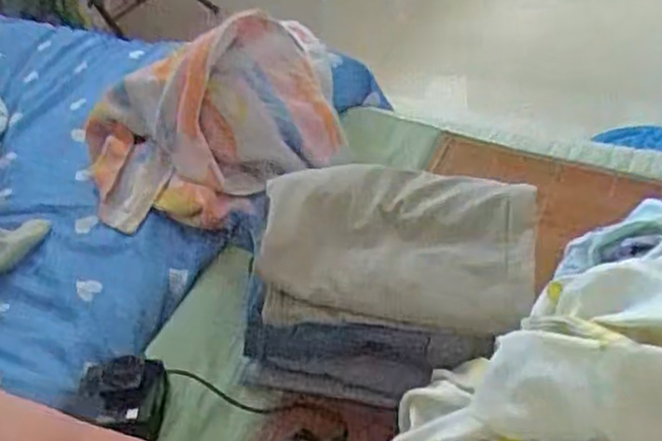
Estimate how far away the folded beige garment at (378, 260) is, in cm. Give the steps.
Opposite edges: (257, 244), (536, 260)
Actual span ≈ 26.2 cm
Span in the image = √((536 − 257)² + (260 − 244)²) = 279 px
Focal length ≈ 750 px
Distance from the camera = focal length × actual span ÷ span in the image = 750 × 26.2 ÷ 279 = 70.4 cm
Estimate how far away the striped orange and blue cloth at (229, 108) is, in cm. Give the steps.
Opposite edges: (96, 194), (329, 59)
Actual span ≈ 34.8 cm
Span in the image = √((329 − 96)² + (194 − 59)²) = 269 px
Distance from the camera = focal length × actual span ÷ span in the image = 750 × 34.8 ÷ 269 = 97.0 cm
